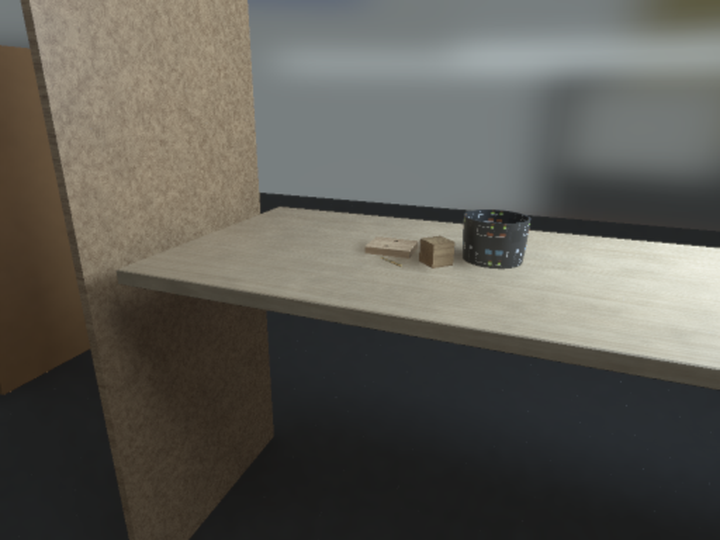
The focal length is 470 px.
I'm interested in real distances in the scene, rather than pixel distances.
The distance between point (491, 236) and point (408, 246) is 17.4 cm.
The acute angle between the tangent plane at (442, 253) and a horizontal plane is 90°.
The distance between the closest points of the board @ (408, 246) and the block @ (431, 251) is 2.4 cm.
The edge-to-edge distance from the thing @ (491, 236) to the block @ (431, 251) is 3.3 cm.
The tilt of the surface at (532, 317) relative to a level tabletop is 0°.
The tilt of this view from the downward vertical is 70°.
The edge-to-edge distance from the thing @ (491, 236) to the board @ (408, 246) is 9.7 cm.
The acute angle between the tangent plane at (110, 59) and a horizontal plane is 90°.
